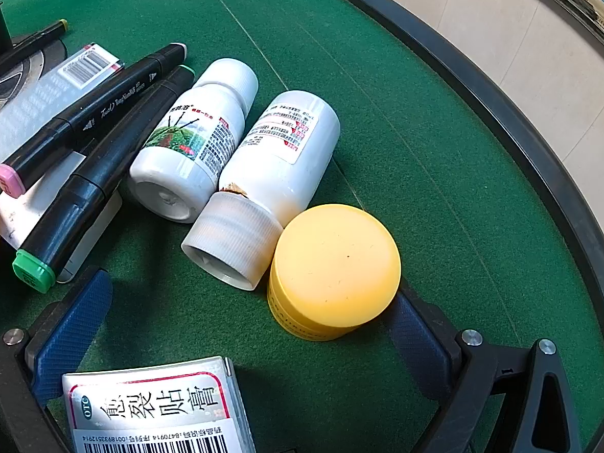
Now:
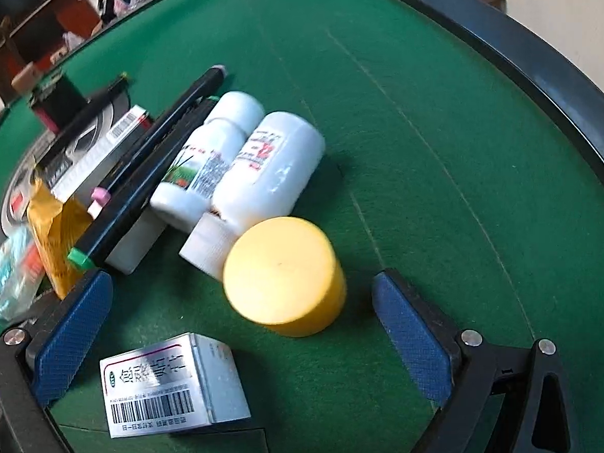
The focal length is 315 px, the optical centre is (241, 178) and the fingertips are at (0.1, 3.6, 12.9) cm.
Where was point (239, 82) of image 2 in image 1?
[210, 57]
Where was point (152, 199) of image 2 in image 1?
[134, 166]
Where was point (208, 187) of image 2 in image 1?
[216, 161]
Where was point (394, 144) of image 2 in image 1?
[386, 149]
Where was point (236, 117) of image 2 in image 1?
[238, 87]
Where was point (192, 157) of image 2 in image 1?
[197, 120]
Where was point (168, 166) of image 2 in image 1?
[152, 128]
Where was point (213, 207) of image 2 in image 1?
[232, 185]
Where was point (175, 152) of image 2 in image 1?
[159, 113]
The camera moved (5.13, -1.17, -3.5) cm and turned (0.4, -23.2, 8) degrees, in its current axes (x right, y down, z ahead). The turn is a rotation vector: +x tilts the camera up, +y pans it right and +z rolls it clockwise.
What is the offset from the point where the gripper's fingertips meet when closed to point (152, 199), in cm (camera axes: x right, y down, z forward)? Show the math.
In image 1: (134, 166)
Lens distortion: small
Corrected for the turn = (134, 166) rotated by (-0.4, 23.2, -8) degrees = (265, 174)
Shift in x = 265 - 152 = 113 px
Pixels from centre = 265 - 241 = 24 px
Depth = (focal length × move right - pixels from centre × move ahead) / shift = (315 × 5.13 - 24 × (-3.5)) / 113 = (1615.95 - (-84)) / 113 = 1699.95 / 113 = 15.0 cm
Right of the camera ≈ -4.4 cm
Down from the camera ≈ 1.0 cm
From the fingertips = (right, down, depth) - fingertips = (-4.4, 1.0, 15.0) - (0.1, 3.6, 12.9) = (-4.5, -2.6, 2.1) cm
Is that point where the fingertips would close? no
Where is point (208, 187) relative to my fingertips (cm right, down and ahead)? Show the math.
In image 1: (216, 161)
Lens distortion: small
Corrected for the turn = (216, 161) rotated by (-0.4, 23.2, -8) degrees = (345, 157)
Shift in x = 345 - 208 = 137 px
Pixels from centre = 345 - 241 = 104 px
Depth = (focal length × move right - pixels from centre × move ahead) / shift = (315 × 5.13 - 104 × (-3.5)) / 137 = (1615.95 - (-364)) / 137 = 1979.95 / 137 = 14.5 cm
Right of the camera = (x - centre x) × depth / focal length = (208 - 241) × 14.5 / 315 = -1.5 cm
Down from the camera = (y - centre y) × depth / focal length = (187 - 178) × 14.5 / 315 = 0.4 cm
From the fingertips = (right, down, depth) - fingertips = (-1.5, 0.4, 14.5) - (0.1, 3.6, 12.9) = (-1.6, -3.2, 1.6) cm
Is that point where the fingertips would close? no
